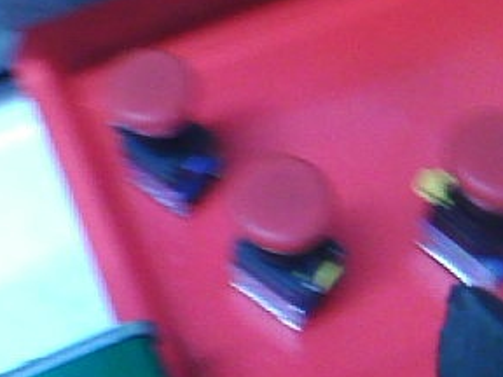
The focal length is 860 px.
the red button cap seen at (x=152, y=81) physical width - 1.3 inches
